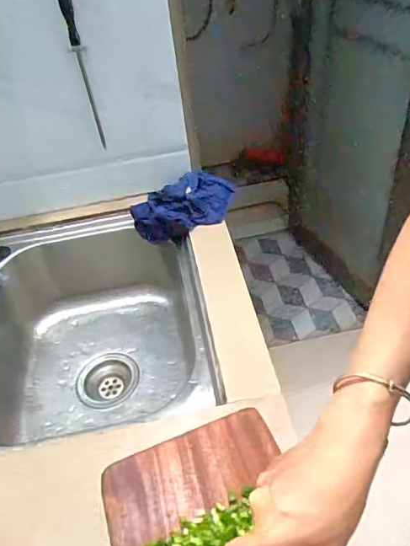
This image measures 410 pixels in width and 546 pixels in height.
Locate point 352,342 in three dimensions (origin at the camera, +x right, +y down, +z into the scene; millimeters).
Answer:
(501, 235, 1612)

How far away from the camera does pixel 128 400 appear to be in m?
0.81

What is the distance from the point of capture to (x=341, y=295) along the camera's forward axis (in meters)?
1.72

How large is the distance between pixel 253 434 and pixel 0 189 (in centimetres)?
63.8

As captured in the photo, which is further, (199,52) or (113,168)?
(113,168)

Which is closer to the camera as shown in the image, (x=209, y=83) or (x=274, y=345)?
(x=209, y=83)

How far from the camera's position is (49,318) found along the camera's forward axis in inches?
36.11

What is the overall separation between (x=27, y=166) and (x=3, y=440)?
17.85 inches

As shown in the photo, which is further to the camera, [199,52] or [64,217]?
[64,217]

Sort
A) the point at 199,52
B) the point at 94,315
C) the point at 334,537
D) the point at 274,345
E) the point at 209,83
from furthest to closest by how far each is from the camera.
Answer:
the point at 274,345 → the point at 94,315 → the point at 209,83 → the point at 199,52 → the point at 334,537

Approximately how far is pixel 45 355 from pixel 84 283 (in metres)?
0.15

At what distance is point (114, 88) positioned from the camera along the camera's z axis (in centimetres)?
78.9

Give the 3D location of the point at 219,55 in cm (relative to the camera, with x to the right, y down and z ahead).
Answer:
(2.3, -35.3, 75.0)

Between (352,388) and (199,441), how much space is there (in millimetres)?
209

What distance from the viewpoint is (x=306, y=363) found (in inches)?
62.10

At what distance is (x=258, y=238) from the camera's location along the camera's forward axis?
1.96 meters

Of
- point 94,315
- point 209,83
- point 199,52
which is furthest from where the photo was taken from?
point 94,315

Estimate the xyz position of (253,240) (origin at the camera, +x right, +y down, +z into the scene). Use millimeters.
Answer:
(203, -136, 1955)

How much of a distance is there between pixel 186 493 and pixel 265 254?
1.50 metres

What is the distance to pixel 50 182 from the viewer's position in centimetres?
87.1

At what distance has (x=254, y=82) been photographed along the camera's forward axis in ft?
2.69

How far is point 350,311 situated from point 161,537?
1.34m

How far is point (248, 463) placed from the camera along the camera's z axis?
1.558 feet
